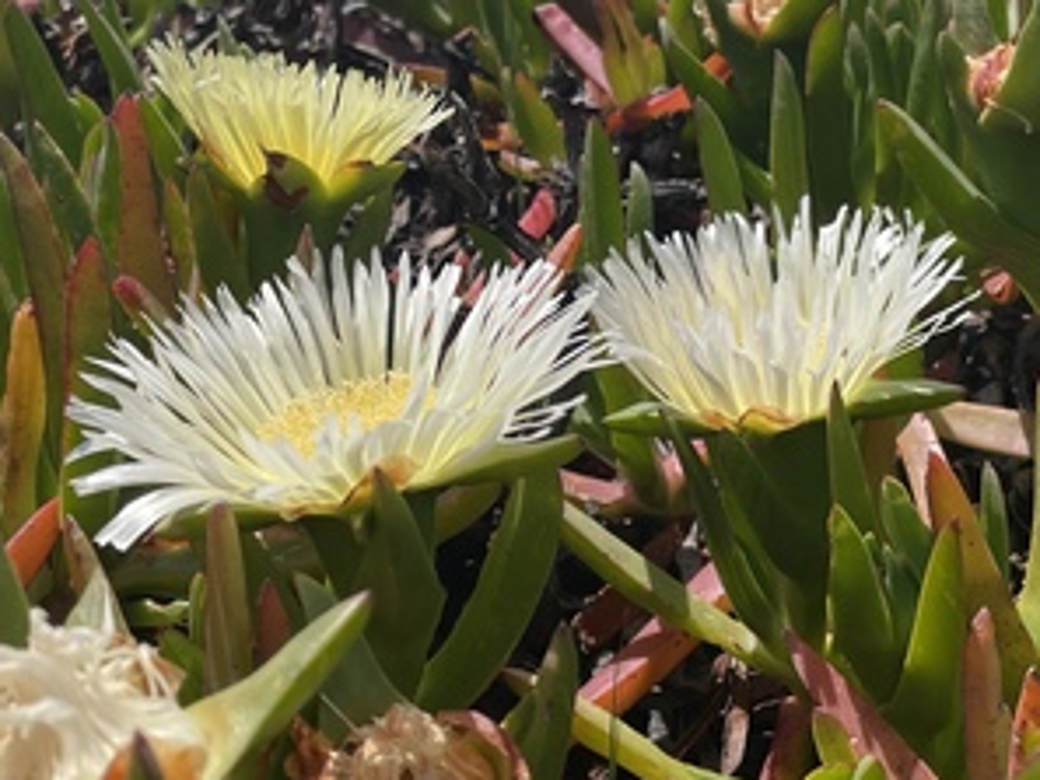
(1) Find the distance between the white flower at (327, 390) and the camera. Answer in millimeters.
Solution: 628
(2) How long is the white flower at (327, 390) please? Answer in millimeters.
Solution: 93
